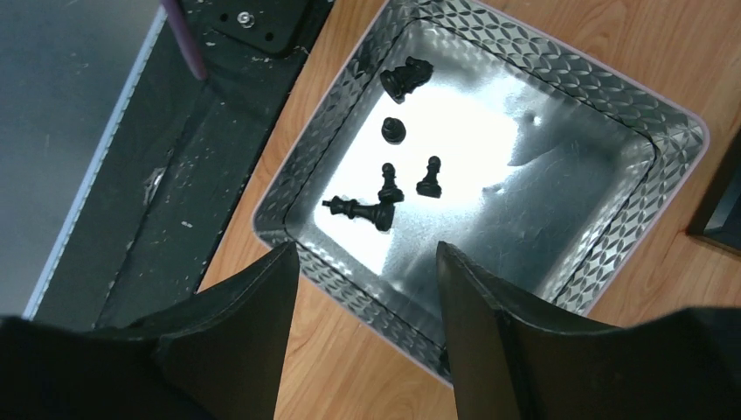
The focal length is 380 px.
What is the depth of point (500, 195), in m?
0.229
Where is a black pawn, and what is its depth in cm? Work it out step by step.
Location: (428, 187)
Endpoints: (428, 159), (428, 196)
Size in pixels = 196 - 159 = 37 px
Actual size ≈ 2.3 cm
Depth = focal length · actual size / size in pixels = 380 · 2.3 / 37 = 23.6 cm
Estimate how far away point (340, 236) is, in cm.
25.0
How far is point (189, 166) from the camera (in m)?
0.278
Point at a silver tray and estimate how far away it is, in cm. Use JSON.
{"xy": [570, 150], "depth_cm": 22.1}
